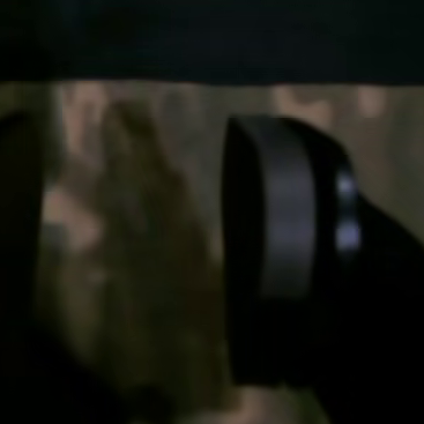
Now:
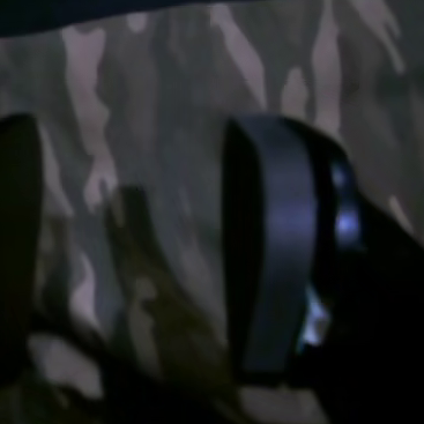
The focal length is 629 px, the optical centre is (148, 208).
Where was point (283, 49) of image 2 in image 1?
out of view
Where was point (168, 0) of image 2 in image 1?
[407, 74]
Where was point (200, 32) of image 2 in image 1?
out of view
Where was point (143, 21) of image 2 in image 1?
[377, 101]
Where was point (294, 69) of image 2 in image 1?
out of view
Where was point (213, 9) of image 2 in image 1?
out of view
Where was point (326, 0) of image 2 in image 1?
out of view
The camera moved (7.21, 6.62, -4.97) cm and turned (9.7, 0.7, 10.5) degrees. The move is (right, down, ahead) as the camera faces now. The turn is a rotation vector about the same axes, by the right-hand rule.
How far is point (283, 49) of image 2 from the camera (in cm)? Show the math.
Same point in image 1: out of view, so can't triangulate
Depth ≈ 25.2 cm
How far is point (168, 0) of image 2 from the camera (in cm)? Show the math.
Same point in image 1: (407, 74)
Lens distortion: small
Without the rotation = (407, 74) rotated by (-9.7, -0.7, -10.5) degrees = (373, 140)
Shift in x = 373 - 168 = 205 px
Pixels from centre = 373 - 148 = 225 px
Depth = (focal length × move right - pixels from centre × move ahead) / shift = (629 × 7.21 - 225 × (-4.97)) / 205 = (4535.09 - (-1118.25)) / 205 = 5653.34 / 205 = 27.6 cm
